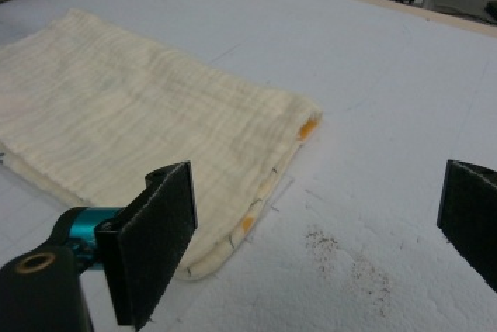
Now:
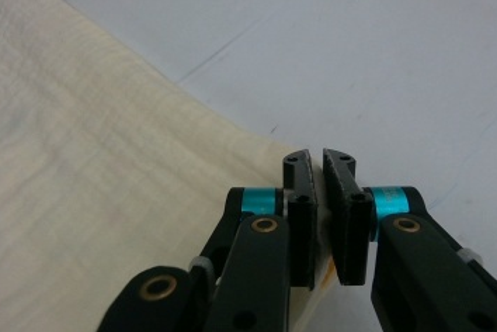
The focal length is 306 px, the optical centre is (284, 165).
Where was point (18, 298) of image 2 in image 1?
[132, 153]
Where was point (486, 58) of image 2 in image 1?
[378, 46]
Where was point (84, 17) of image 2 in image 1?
[141, 36]
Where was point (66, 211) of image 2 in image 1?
[151, 118]
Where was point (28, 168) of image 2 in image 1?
[122, 103]
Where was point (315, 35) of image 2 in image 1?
[285, 40]
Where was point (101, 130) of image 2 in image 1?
[165, 84]
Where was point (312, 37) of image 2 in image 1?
[284, 41]
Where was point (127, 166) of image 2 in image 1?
[184, 98]
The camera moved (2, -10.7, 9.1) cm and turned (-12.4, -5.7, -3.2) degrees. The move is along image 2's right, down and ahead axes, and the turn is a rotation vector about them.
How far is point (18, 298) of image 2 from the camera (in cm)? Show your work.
Match in image 1: (132, 153)
Lens distortion: small
Without the rotation = (132, 153) rotated by (12.4, 5.7, 3.2) degrees = (167, 79)
Shift in y = 79 - 298 = -219 px
Pixels from centre = 79 - 165 = -86 px
Depth = (focal length · move down - pixels from centre · move ahead) / shift = (306 · (-10.7) - (-86) · 9.1) / (-219) = (-3274.2 - (-782.6)) / (-219) = -2491.6 / (-219) = 11.4 cm
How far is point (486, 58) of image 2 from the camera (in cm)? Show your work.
Match in image 1: (378, 46)
Lens distortion: small
Without the rotation = (378, 46) rotated by (12.4, 5.7, 3.2) degrees = (436, -38)
Shift in y = -38 - 58 = -96 px
Pixels from centre = -38 - 165 = -203 px
Depth = (focal length · move down - pixels from centre · move ahead) / shift = (306 · (-10.7) - (-203) · 9.1) / (-96) = (-3274.2 - (-1847.3)) / (-96) = -1426.9 / (-96) = 14.9 cm
